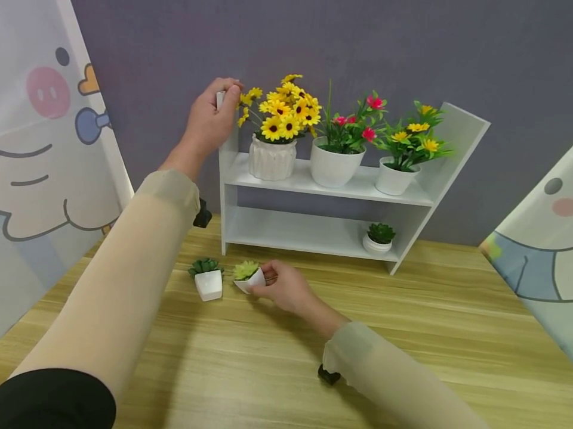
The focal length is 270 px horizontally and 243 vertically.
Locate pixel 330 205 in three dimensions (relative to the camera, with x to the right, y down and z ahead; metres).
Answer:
(0.113, -0.025, 0.714)

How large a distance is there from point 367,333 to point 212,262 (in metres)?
0.31

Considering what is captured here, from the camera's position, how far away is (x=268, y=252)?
67.2 centimetres

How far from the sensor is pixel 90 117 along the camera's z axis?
1.704 feet

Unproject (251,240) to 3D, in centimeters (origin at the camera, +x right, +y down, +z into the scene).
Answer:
(-8.2, 6.8, 62.7)

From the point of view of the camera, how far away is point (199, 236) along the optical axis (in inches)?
27.61

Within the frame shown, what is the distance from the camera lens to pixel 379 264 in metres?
0.68

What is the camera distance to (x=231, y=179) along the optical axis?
1.674 ft

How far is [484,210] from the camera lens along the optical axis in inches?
64.88

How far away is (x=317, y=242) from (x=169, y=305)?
1.152 ft

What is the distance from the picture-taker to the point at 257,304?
54.1 centimetres

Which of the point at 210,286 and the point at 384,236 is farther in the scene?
the point at 384,236

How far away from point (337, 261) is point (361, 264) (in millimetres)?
57

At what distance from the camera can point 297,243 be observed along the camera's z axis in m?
0.63

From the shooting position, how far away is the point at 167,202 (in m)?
0.32

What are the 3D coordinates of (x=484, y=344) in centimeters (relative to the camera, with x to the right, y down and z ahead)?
(37.1, 27.2, 53.1)

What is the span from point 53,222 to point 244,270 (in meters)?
0.38

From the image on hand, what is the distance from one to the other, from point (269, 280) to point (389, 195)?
305 mm

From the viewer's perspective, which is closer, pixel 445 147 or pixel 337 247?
pixel 445 147

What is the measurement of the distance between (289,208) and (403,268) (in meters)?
0.33
